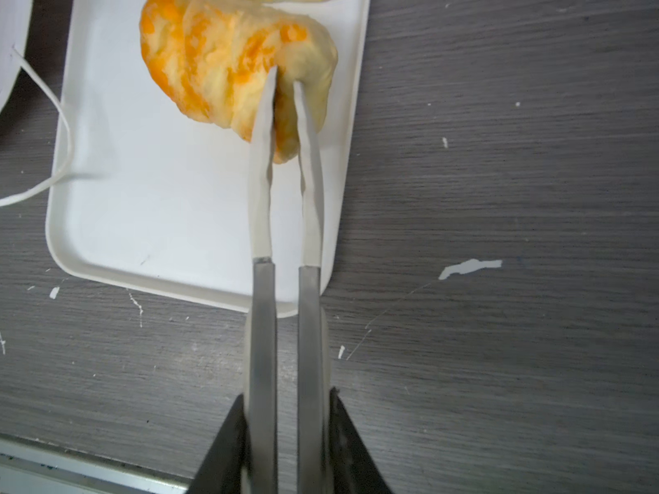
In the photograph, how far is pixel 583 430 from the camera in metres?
0.172

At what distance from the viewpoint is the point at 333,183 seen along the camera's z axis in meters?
0.181

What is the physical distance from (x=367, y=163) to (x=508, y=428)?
0.166 meters

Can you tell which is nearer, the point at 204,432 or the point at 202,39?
the point at 202,39

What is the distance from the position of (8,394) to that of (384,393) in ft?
1.015

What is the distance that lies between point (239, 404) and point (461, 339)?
0.464 feet

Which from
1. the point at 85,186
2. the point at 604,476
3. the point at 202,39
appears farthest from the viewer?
the point at 85,186

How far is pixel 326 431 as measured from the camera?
7.7 cm

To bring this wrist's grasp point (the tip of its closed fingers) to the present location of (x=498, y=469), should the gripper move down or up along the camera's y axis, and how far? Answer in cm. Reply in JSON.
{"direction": "down", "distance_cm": 6.8}

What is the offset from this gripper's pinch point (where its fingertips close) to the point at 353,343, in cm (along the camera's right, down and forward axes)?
(2.9, 0.7, 8.8)

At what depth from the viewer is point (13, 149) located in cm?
20.1

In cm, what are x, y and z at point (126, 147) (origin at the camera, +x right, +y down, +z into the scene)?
(-15.5, -7.2, 19.1)

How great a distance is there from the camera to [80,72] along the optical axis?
193mm

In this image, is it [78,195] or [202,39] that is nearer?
[202,39]

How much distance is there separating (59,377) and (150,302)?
0.104 m

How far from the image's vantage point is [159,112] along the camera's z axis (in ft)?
0.623

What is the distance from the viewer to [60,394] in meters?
0.192

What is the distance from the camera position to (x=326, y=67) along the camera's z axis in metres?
0.137

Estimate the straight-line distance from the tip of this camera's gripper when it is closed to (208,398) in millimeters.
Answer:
126

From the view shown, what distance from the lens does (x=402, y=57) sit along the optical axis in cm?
18.4

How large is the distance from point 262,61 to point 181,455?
0.242 m

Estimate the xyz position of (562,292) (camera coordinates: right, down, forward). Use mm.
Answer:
(127, 24, 175)

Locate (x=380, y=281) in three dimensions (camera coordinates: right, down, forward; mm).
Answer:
(30, 21, 180)

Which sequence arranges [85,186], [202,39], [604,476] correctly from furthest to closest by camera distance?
[85,186] → [604,476] → [202,39]

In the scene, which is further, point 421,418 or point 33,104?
point 33,104

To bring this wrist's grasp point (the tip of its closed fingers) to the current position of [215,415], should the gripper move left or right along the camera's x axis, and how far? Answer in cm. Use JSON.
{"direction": "left", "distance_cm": 6.5}
